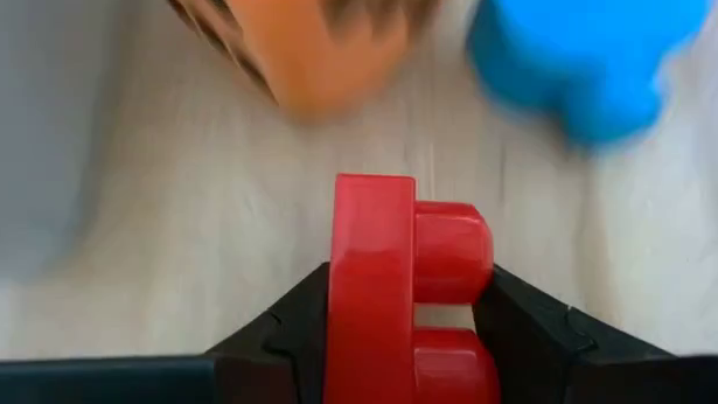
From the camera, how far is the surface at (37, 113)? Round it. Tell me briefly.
Depth: 14 centimetres.
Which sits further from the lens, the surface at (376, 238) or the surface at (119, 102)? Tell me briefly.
It's the surface at (119, 102).
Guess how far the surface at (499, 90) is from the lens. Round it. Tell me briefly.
Estimated at 13 centimetres.
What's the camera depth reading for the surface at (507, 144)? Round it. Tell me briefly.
Estimated at 14 centimetres.
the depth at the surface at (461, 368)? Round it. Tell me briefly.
8 centimetres from the camera.
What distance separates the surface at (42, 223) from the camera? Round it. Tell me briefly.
13 centimetres, roughly.
